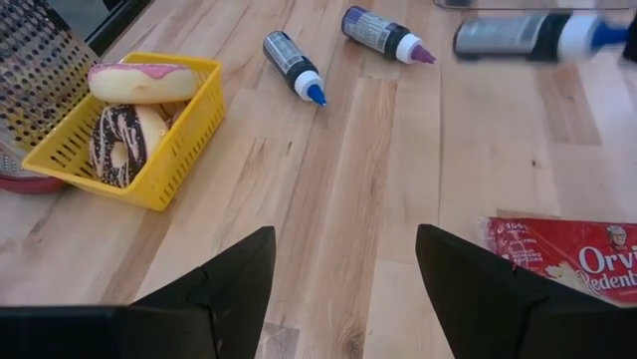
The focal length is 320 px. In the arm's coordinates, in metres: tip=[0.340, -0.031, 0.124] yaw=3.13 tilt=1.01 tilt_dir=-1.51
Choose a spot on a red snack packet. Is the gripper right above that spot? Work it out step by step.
Red snack packet: pixel (580, 253)
Where the gripper would land: (359, 333)
Offset right in the picture ≈ 0.152 m
Offset up in the picture ≈ 0.042 m
Picture right, in the arm's axes = (cos(yaw), sin(yaw)) = (cos(3.13), sin(3.13)) = (-1.000, 0.012)
Picture up, in the arm's axes = (-sin(yaw), cos(yaw)) = (-0.012, -1.000)
Move = offset right × picture right + offset up × picture up = 0.152 × (-1.000, 0.012) + 0.042 × (-0.012, -1.000) = (-0.153, -0.040) m
New position = tip + move = (0.340, -0.031) + (-0.153, -0.040) = (0.187, -0.071) m
Distance to move = √((-0.153)² + (-0.040)²) = 0.158 m
Lined up (within 0.02 m)? 0.158 ≥ 0.02, so no
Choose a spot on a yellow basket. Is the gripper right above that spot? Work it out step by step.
Yellow basket: pixel (58, 158)
Where the gripper would land: (359, 333)
Offset right in the picture ≈ -0.255 m
Offset up in the picture ≈ 0.137 m
Picture right, in the arm's axes = (cos(yaw), sin(yaw)) = (cos(3.13), sin(3.13)) = (-1.000, 0.012)
Picture up, in the arm's axes = (-sin(yaw), cos(yaw)) = (-0.012, -1.000)
Move = offset right × picture right + offset up × picture up = -0.255 × (-1.000, 0.012) + 0.137 × (-0.012, -1.000) = (0.253, -0.140) m
New position = tip + move = (0.340, -0.031) + (0.253, -0.140) = (0.593, -0.171) m
Distance to move = √(0.253² + (-0.140)²) = 0.289 m
Lined up (within 0.02 m)? 0.289 ≥ 0.02, so no
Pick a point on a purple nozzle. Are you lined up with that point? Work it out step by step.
Purple nozzle: pixel (421, 55)
Where the gripper would land: (359, 333)
Offset right in the picture ≈ 0.084 m
Offset up in the picture ≈ 0.260 m
Picture right, in the arm's axes = (cos(yaw), sin(yaw)) = (cos(3.13), sin(3.13)) = (-1.000, 0.012)
Picture up, in the arm's axes = (-sin(yaw), cos(yaw)) = (-0.012, -1.000)
Move = offset right × picture right + offset up × picture up = 0.084 × (-1.000, 0.012) + 0.260 × (-0.012, -1.000) = (-0.087, -0.259) m
New position = tip + move = (0.340, -0.031) + (-0.087, -0.259) = (0.253, -0.290) m
Distance to move = √((-0.087)² + (-0.259)²) = 0.273 m
Lined up (within 0.02 m)? 0.273 ≥ 0.02, so no
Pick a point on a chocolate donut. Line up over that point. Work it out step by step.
Chocolate donut: pixel (129, 131)
Where the gripper would land: (359, 333)
Offset right in the picture ≈ -0.173 m
Offset up in the picture ≈ 0.138 m
Picture right, in the arm's axes = (cos(yaw), sin(yaw)) = (cos(3.13), sin(3.13)) = (-1.000, 0.012)
Picture up, in the arm's axes = (-sin(yaw), cos(yaw)) = (-0.012, -1.000)
Move = offset right × picture right + offset up × picture up = -0.173 × (-1.000, 0.012) + 0.138 × (-0.012, -1.000) = (0.171, -0.140) m
New position = tip + move = (0.340, -0.031) + (0.171, -0.140) = (0.511, -0.171) m
Distance to move = √(0.171² + (-0.140)²) = 0.221 m
Lined up already (within 0.02 m)? 0.221 ≥ 0.02, so no
